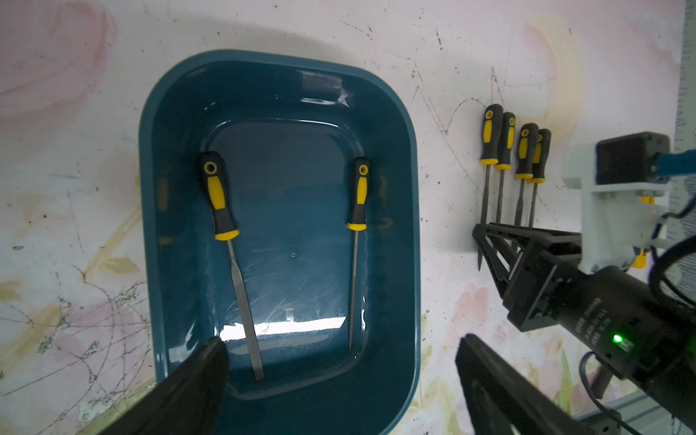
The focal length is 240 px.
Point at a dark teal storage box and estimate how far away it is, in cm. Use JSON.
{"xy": [288, 115], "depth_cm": 20.1}
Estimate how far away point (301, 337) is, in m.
0.22
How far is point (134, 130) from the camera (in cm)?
17.5
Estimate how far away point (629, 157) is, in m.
0.16
